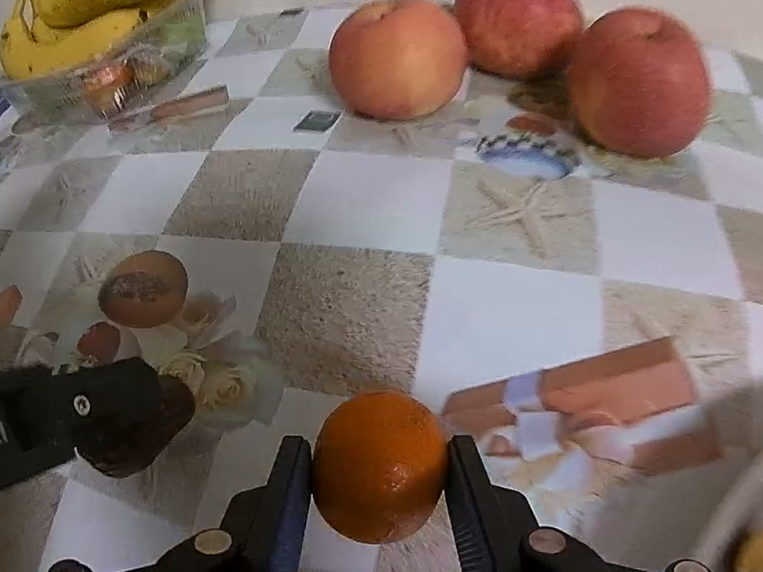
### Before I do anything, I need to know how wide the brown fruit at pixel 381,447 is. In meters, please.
0.032 m

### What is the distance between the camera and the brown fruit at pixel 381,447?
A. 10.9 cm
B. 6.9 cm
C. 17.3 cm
A.

